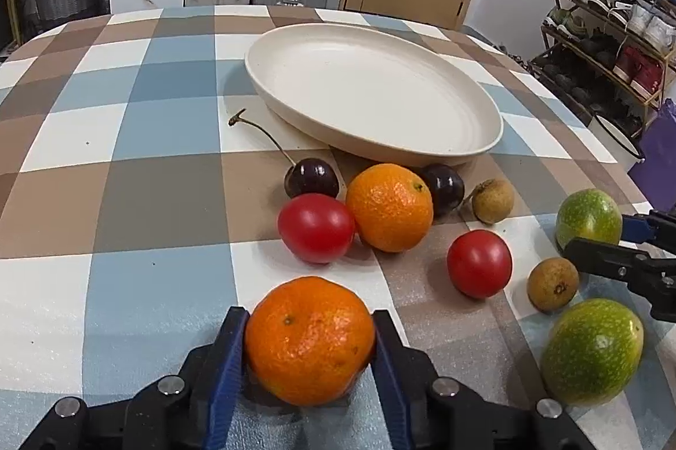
The physical width of the red tomato-like fruit near 316,225 comes out to 4.0 cm.
The range from the camera to the long stem near 235,117 is 29.5 cm.
From the small brown fruit near 554,279 to the red tomato-like fruit near 316,225 it is 16.7 cm.
The depth of the small brown fruit near 554,279 is 19.8 cm.
